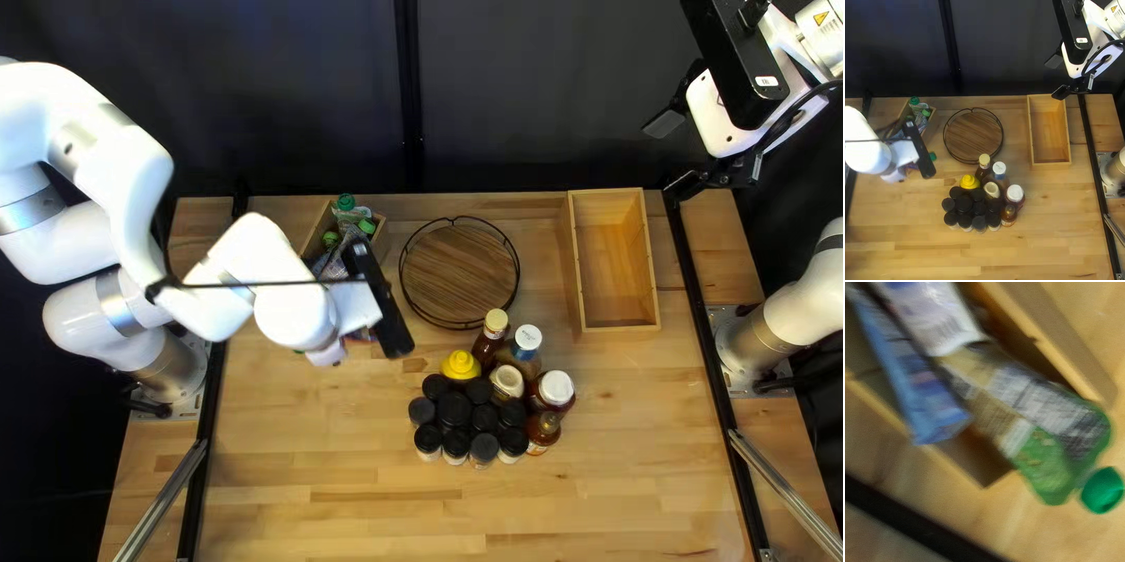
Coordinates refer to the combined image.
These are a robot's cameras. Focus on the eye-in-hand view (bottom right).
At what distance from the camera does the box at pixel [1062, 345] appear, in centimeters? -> 27.4 cm.
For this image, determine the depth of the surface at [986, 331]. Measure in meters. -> 0.310 m.
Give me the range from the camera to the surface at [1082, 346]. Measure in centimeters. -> 31.0 cm.
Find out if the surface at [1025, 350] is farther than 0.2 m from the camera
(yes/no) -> Yes.
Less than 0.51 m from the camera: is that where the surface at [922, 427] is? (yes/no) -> Yes.
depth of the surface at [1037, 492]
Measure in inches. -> 11.8 in.
